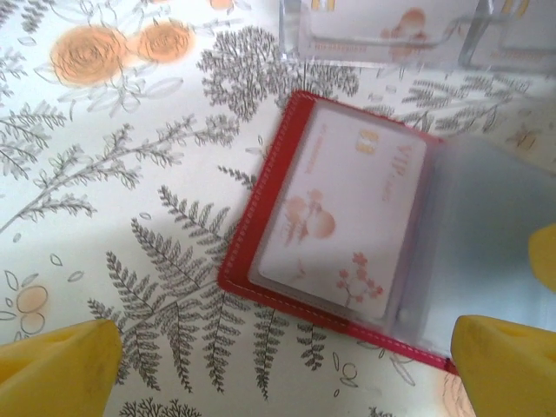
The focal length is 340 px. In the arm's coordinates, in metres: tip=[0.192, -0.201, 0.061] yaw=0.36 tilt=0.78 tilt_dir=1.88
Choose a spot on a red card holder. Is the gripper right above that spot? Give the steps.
Red card holder: at (234, 280)
Spot straight below the gripper: (281, 330)
Offset right in the picture ≈ -0.020 m
Offset up in the picture ≈ 0.021 m
Picture right, in the arm's axes = (cos(yaw), sin(yaw)) = (cos(0.36), sin(0.36)) = (0.936, 0.352)
Picture up, in the arm's axes = (-sin(yaw), cos(yaw)) = (-0.352, 0.936)
Move = offset right × picture right + offset up × picture up = -0.020 × (0.936, 0.352) + 0.021 × (-0.352, 0.936) = (-0.026, 0.013) m
New position = tip + move = (0.192, -0.201) + (-0.026, 0.013) = (0.166, -0.188) m
Length of the move = √((-0.026)² + 0.013²) = 0.029 m
Lined up (within 0.02 m)? 0.029 ≥ 0.02, so no
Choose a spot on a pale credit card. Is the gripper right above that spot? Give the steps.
Pale credit card: at (334, 242)
Spot straight below the gripper: (281, 330)
Offset right in the picture ≈ 0.025 m
Offset up in the picture ≈ 0.038 m
Picture right, in the arm's axes = (cos(yaw), sin(yaw)) = (cos(0.36), sin(0.36)) = (0.936, 0.352)
Picture up, in the arm's axes = (-sin(yaw), cos(yaw)) = (-0.352, 0.936)
Move = offset right × picture right + offset up × picture up = 0.025 × (0.936, 0.352) + 0.038 × (-0.352, 0.936) = (0.010, 0.044) m
New position = tip + move = (0.192, -0.201) + (0.010, 0.044) = (0.202, -0.157) m
Length of the move = √(0.010² + 0.044²) = 0.045 m
Lined up (within 0.02 m)? 0.045 ≥ 0.02, so no
